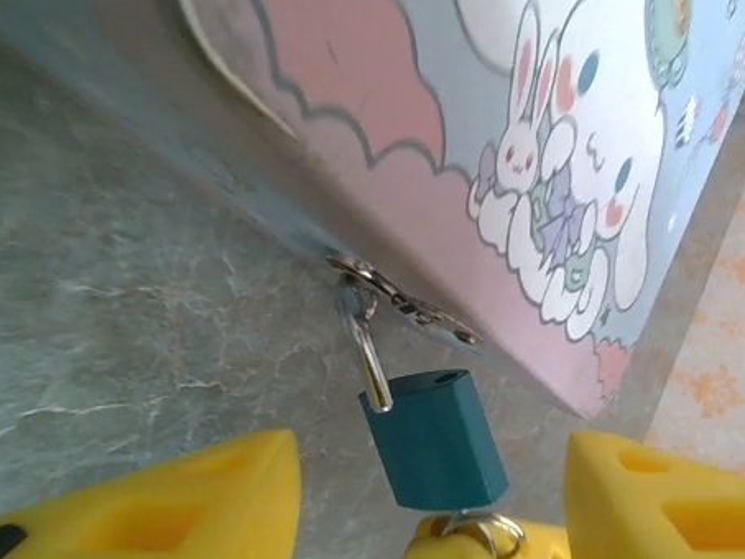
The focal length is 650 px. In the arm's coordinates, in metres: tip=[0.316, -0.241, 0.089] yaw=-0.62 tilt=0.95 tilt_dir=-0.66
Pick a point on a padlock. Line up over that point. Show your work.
Padlock: pixel (434, 439)
Spot straight below the gripper: (129, 292)
Offset right in the picture ≈ 0.018 m
Offset up in the picture ≈ -0.018 m
Picture right, in the arm's axes = (cos(yaw), sin(yaw)) = (cos(-0.62), sin(-0.62)) = (0.814, -0.581)
Picture up, in the arm's axes = (-sin(yaw), cos(yaw)) = (0.581, 0.814)
Move = offset right × picture right + offset up × picture up = 0.018 × (0.814, -0.581) + (-0.018) × (0.581, 0.814) = (0.004, -0.025) m
New position = tip + move = (0.316, -0.241) + (0.004, -0.025) = (0.320, -0.266) m
Length of the move = √(0.004² + (-0.025)²) = 0.025 m
Lined up already (within 0.02 m)? 0.025 ≥ 0.02, so no
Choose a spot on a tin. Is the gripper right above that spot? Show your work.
Tin: pixel (234, 25)
Spot straight below the gripper: (129, 292)
Offset right in the picture ≈ -0.018 m, ignoring height (the point only appears right of the landing spot because of the viewpoint)
Offset up in the picture ≈ 0.065 m
Picture right, in the arm's axes = (cos(yaw), sin(yaw)) = (cos(-0.62), sin(-0.62)) = (0.814, -0.581)
Picture up, in the arm's axes = (-sin(yaw), cos(yaw)) = (0.581, 0.814)
Move = offset right × picture right + offset up × picture up = -0.018 × (0.814, -0.581) + 0.065 × (0.581, 0.814) = (0.023, 0.063) m
New position = tip + move = (0.316, -0.241) + (0.023, 0.063) = (0.339, -0.178) m
Length of the move = √(0.023² + 0.063²) = 0.067 m
Lined up (within 0.02 m)? 0.067 ≥ 0.02, so no
